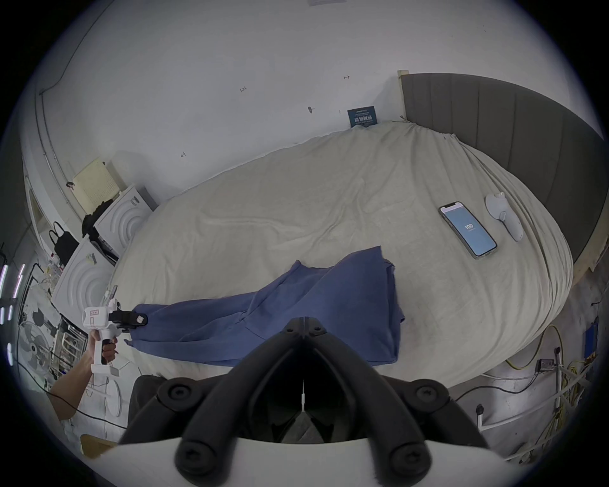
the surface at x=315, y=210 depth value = 44.2 cm
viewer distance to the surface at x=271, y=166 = 76.5 cm
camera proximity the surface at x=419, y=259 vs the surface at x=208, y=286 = the surface at x=419, y=259
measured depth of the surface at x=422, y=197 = 35.6 cm
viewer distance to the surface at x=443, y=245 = 26.8 cm
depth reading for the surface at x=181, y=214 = 77.9 cm
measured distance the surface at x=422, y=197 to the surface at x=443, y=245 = 14.4 cm
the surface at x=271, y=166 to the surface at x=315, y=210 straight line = 45.6 cm
